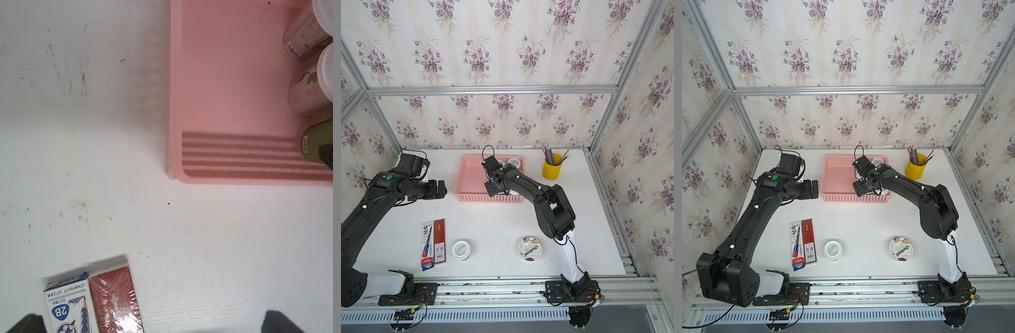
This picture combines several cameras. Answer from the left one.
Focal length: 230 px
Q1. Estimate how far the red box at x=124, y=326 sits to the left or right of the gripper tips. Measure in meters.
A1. 0.036 meters left, approximately.

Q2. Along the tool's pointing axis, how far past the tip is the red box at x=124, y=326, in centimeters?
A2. Roughly 10.9 centimeters ahead of the tips.

